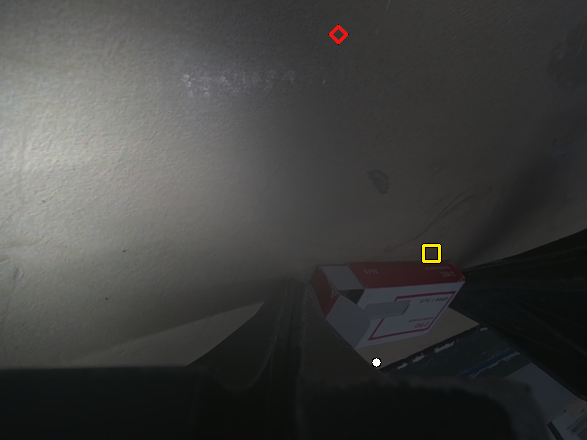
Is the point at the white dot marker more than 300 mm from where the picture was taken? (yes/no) No.
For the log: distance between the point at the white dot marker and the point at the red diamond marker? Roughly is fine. ~190 mm.
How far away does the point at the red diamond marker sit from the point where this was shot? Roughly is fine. ~99 mm.
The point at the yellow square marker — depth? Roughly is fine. ~184 mm.
